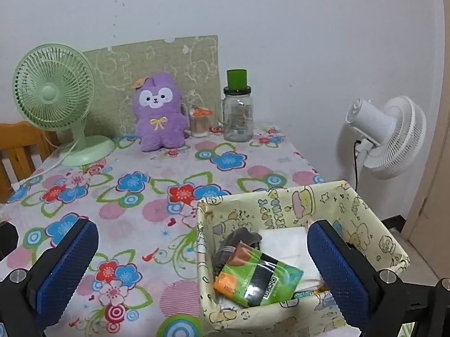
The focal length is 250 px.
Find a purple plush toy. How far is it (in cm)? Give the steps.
Position in the image: (161, 123)
Opposite edges: (135, 114), (180, 108)
Size in the image = √((180 - 135)² + (114 - 108)²) = 45 px
Real size ≈ 12.4 cm
Distance from the camera = focal length · real size / size in the image = 250 · 12.4 / 45 = 68.9 cm
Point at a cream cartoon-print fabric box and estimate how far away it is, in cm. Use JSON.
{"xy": [296, 319], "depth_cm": 15.5}
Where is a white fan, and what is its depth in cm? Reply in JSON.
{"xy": [394, 132], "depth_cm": 61.4}
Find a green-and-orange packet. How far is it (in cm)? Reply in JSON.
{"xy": [253, 278], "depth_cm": 21.2}
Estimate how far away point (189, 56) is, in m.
0.71
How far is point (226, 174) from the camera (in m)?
0.52
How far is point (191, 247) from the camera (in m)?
0.35
